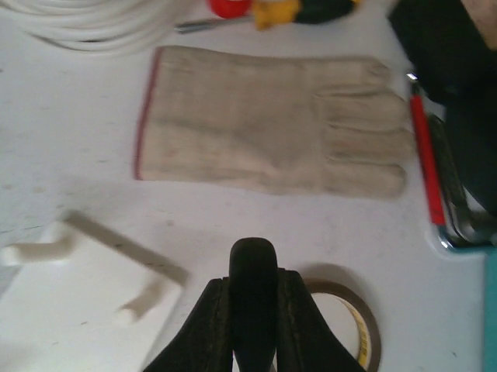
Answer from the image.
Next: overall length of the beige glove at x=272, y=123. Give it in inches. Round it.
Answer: 10 in
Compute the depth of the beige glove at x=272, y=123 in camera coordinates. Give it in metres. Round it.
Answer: 0.27 m
